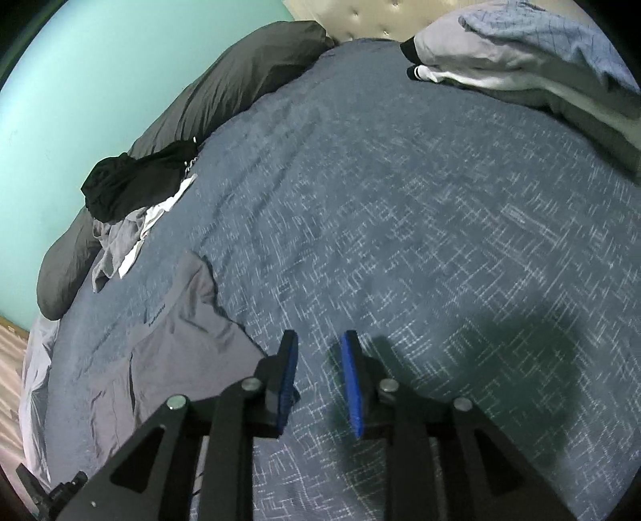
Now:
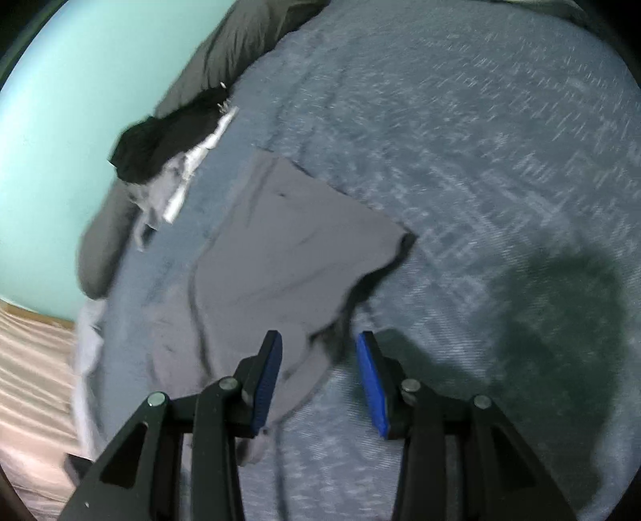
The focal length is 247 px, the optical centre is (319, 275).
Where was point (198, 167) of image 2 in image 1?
[152, 228]
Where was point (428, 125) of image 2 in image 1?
[326, 263]
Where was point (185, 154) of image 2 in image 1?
[145, 209]
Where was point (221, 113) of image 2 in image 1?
[184, 174]
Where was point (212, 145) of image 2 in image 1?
[168, 208]
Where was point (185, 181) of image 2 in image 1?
[139, 239]
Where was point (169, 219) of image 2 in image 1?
[120, 273]
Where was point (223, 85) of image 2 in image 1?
[195, 140]
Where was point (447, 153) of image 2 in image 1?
[330, 301]
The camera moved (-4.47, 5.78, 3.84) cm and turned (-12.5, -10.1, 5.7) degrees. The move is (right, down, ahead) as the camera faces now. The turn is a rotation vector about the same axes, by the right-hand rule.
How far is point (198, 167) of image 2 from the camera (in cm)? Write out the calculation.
In image 1: (152, 228)
Lens distortion: too large to triangulate
Depth by eye ≈ 45.9 cm
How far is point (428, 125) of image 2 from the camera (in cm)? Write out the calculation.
In image 1: (326, 263)
Lens distortion: too large to triangulate
Depth by eye ≈ 14.4 cm
